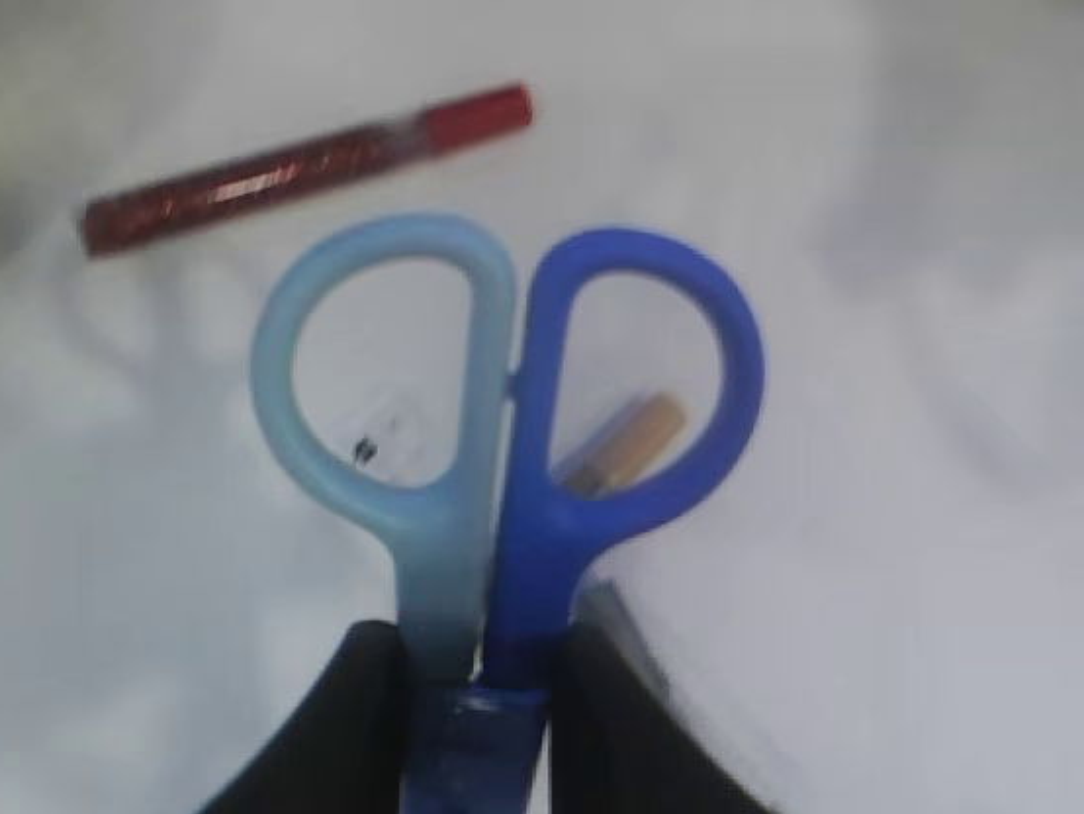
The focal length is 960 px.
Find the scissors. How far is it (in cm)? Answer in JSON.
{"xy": [486, 595], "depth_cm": 11.1}
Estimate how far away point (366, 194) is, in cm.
27.9
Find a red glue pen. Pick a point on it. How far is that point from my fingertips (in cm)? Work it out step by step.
Where the fingertips would meet: at (477, 691), depth ≈ 12.0 cm
Red glue pen: at (130, 220), depth ≈ 25.6 cm
Ahead = object depth - fingertip depth = 25.6 - 12.0 = 13.6 cm
Right of the fingertips ≈ -8.9 cm
Down from the fingertips ≈ -8.9 cm
Straight-line distance = √(ahead² + right² + down²) = √(13.6² + (-8.9)² + (-8.9)²) = 18.5 cm
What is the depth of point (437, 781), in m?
0.114
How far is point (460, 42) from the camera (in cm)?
29.5
